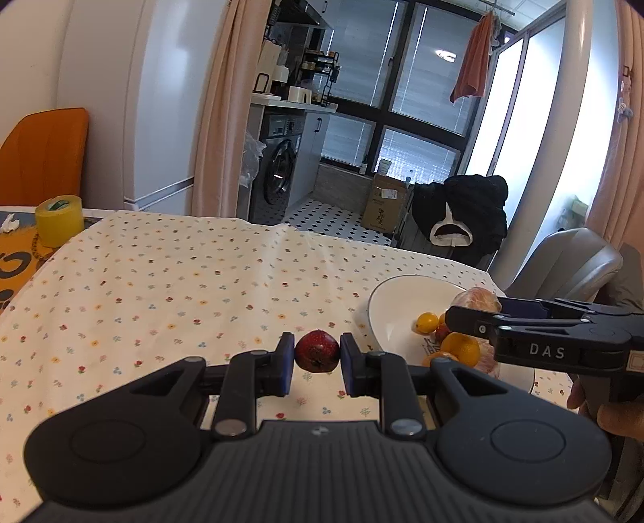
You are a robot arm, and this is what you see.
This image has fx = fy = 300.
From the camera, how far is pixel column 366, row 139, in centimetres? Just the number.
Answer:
258.4
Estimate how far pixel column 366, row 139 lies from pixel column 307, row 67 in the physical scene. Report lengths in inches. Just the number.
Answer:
34.7
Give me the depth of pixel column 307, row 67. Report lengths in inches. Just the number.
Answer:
88.7
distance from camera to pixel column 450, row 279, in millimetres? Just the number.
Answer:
471
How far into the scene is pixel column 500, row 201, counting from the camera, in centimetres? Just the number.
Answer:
109.9
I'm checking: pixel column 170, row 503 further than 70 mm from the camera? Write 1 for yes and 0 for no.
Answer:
0
